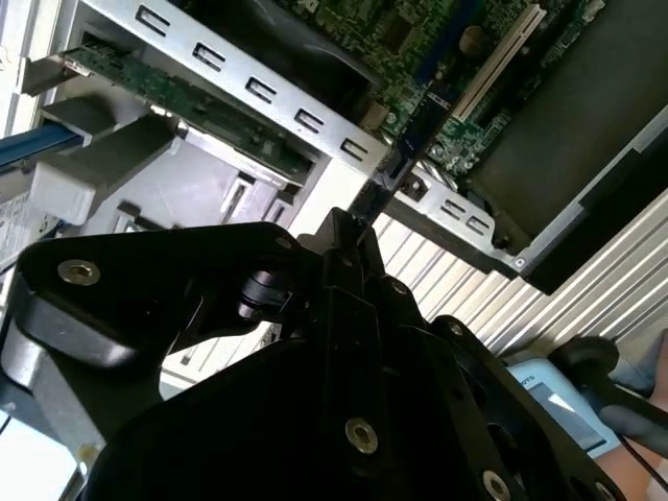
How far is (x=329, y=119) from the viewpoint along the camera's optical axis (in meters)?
0.166

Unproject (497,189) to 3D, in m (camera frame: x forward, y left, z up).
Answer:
(0.301, -0.120, 0.044)

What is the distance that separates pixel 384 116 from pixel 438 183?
0.441 ft

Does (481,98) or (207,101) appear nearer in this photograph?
(207,101)

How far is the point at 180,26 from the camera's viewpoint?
0.149 meters

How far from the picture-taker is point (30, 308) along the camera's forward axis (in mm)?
66

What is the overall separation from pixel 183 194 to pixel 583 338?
44.4 centimetres

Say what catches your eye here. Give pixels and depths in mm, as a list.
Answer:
- ram [399, 156]: 138 mm

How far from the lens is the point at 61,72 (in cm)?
23.6

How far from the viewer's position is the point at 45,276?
0.223 feet

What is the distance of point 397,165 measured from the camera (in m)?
0.139

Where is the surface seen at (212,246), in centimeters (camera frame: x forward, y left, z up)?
(9.6, 2.8, 0.1)

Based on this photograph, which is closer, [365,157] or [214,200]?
[365,157]

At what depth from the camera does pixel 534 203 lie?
260 millimetres

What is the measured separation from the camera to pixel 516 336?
448 millimetres

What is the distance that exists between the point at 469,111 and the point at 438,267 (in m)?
0.152

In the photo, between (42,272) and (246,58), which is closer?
(42,272)

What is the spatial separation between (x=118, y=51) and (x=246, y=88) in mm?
167
